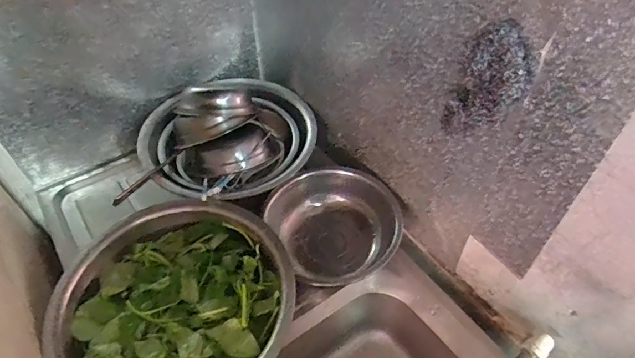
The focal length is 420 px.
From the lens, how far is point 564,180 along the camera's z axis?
45.8 cm

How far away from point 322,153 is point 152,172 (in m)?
0.363

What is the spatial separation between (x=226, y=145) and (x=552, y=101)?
23.42 inches

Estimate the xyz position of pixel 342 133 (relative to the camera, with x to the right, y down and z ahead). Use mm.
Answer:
(49, -90, 835)

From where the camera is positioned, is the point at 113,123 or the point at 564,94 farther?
the point at 113,123

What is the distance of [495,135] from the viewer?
1.670ft

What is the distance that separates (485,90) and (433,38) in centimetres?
11.2

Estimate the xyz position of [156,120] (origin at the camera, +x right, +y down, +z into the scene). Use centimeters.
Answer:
(-31.5, -11.4, 83.8)

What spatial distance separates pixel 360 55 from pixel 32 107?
597mm

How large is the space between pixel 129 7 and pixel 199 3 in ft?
0.451

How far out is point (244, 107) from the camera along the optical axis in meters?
0.815

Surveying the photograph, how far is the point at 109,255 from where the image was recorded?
70.6 cm

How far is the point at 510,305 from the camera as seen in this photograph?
63.4 cm

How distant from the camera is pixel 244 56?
982 millimetres

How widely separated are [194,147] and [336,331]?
45.6 cm

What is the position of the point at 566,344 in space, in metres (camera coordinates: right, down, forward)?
(0.336, 0.223, 0.566)

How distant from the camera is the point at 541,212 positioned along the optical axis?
50.4 centimetres

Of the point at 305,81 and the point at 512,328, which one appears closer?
the point at 512,328

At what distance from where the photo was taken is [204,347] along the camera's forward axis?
588 millimetres

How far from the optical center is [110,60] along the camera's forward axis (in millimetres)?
821

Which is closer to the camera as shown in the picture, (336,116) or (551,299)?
(551,299)

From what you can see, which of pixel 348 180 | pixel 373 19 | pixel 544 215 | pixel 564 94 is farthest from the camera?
pixel 348 180

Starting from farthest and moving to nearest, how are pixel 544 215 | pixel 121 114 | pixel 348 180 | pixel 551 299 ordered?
1. pixel 121 114
2. pixel 348 180
3. pixel 551 299
4. pixel 544 215
